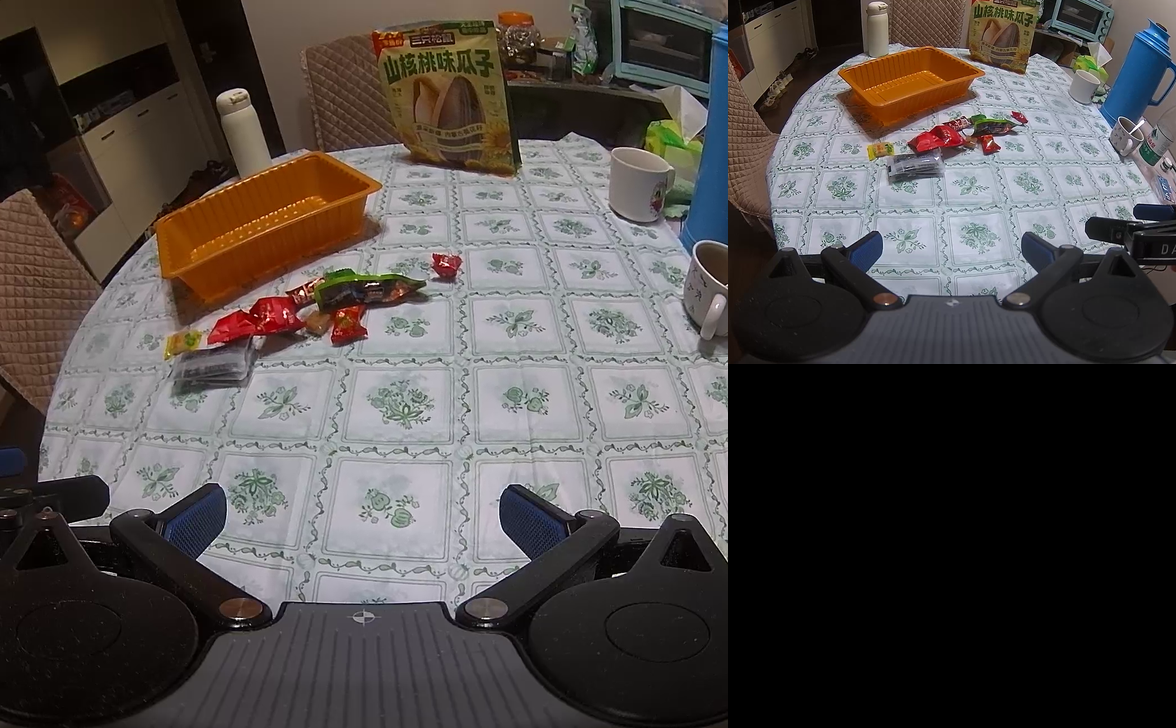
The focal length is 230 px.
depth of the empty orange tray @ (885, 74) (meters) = 0.500
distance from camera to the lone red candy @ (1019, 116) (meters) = 0.450
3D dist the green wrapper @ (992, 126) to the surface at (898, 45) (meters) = 0.592
